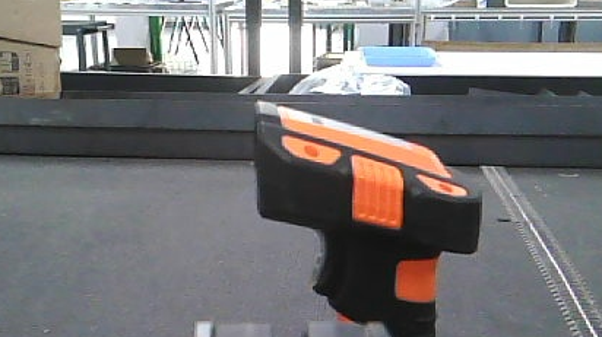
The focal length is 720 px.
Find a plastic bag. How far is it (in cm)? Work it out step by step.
Location: (339, 79)
Edge pixels: (303, 79), (401, 81)
Span in pixels = √((401 − 303)² + (81 − 79)²) = 98 px
True span ≈ 23.4 cm
Distance from the camera = focal length × true span / span in pixels = 720 × 23.4 / 98 = 171.9 cm
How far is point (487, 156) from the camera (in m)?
0.90
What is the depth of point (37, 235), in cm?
68.5
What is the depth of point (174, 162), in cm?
93.4
